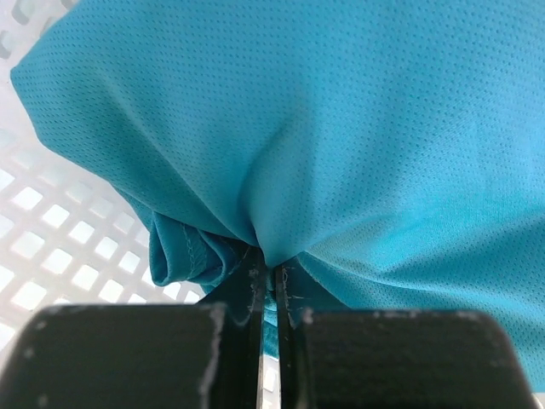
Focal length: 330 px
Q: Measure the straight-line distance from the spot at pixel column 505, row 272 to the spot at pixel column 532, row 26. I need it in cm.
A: roughly 8.3 cm
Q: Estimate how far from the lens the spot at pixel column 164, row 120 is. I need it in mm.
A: roughly 105 mm
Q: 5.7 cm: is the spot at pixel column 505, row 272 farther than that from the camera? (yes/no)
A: yes
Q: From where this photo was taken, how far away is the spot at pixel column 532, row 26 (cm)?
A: roughly 8.4 cm
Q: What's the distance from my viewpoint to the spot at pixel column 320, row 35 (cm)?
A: roughly 8.7 cm
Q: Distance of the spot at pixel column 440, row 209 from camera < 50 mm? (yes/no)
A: no
